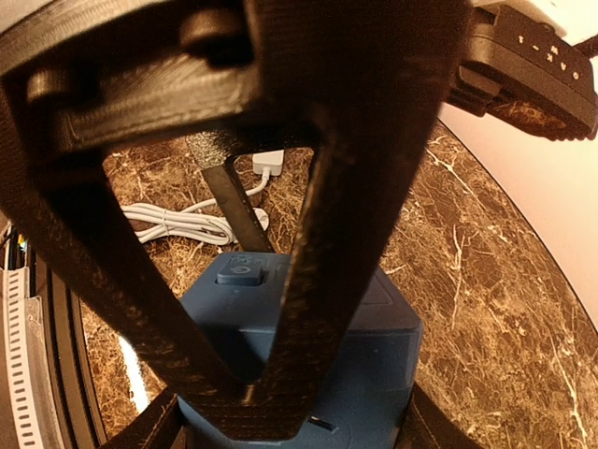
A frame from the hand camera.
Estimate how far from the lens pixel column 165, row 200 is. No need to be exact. 0.43 m
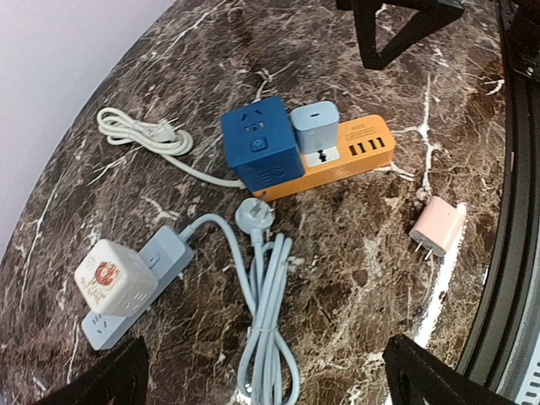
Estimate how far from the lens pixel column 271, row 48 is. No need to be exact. 0.41 m
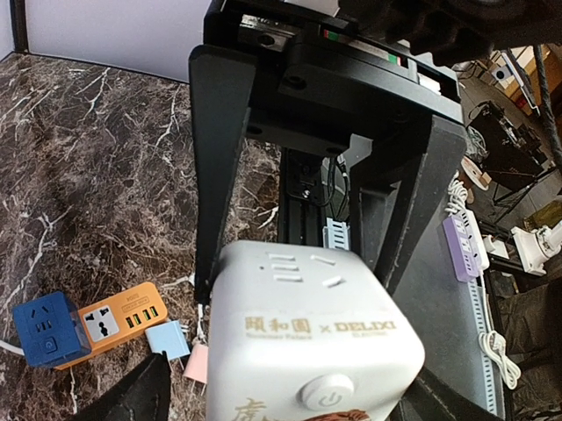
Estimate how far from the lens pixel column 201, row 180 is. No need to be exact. 0.09 m
